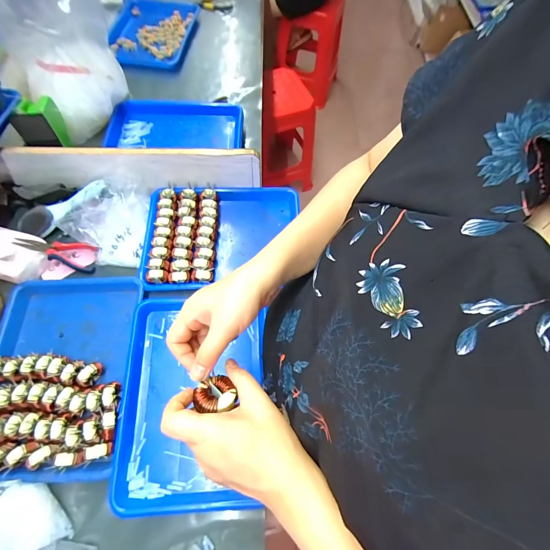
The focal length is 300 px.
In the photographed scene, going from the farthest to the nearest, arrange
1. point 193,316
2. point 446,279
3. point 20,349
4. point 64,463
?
point 20,349, point 64,463, point 193,316, point 446,279

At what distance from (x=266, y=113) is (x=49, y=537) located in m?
1.244

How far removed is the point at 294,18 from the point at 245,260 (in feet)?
5.126

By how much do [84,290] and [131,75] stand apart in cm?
68.8

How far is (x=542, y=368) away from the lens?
0.125 m

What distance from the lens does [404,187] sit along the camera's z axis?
0.204m

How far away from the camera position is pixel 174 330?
30.1cm

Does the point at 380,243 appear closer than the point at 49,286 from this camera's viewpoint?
Yes

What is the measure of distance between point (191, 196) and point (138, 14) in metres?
0.812

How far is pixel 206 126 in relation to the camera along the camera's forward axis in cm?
77.9

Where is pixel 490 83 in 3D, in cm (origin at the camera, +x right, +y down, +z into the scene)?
(12.2, -10.9, 17.3)

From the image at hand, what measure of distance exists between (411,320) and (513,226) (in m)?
0.069

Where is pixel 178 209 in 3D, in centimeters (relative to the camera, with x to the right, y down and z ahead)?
(-20.6, -13.8, 62.2)

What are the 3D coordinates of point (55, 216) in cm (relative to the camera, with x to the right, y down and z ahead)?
(-46.4, -12.4, 61.2)

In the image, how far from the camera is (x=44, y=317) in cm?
55.7

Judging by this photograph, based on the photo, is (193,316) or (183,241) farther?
(183,241)

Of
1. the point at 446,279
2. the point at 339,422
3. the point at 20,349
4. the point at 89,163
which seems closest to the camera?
the point at 446,279

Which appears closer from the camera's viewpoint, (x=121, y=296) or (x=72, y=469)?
(x=72, y=469)

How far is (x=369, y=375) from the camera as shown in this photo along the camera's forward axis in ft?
0.624

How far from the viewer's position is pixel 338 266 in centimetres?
23.1

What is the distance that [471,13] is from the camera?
1.697 m

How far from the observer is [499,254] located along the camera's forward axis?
150mm

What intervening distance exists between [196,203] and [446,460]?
618 mm
